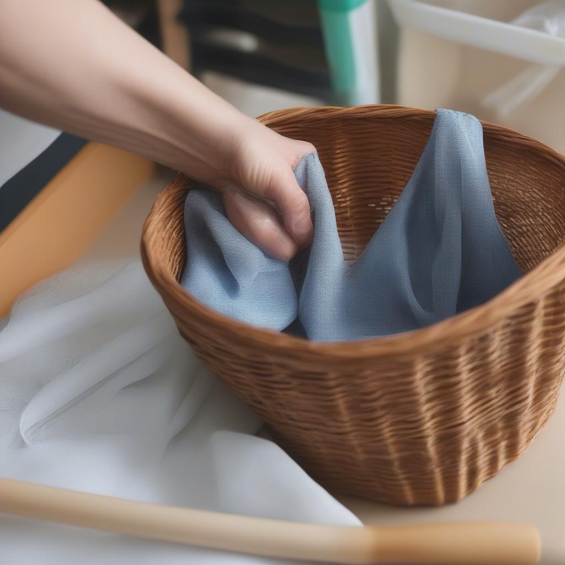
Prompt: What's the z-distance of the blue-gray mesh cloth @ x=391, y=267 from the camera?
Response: Approx. 72.3 centimetres.

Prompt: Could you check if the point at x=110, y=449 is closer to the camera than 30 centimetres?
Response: No.

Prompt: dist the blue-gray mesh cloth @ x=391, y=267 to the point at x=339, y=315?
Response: Approx. 5.2 centimetres.

